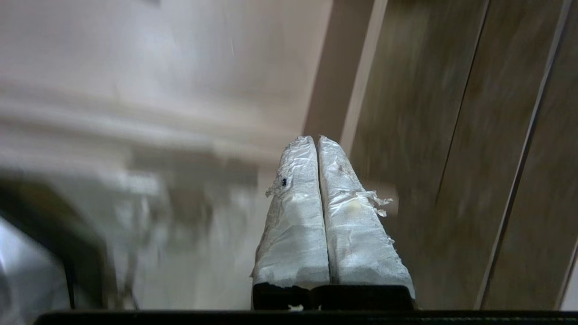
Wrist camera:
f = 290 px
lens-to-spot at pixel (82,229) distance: 0.59 m.
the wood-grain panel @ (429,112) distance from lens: 0.43 m.
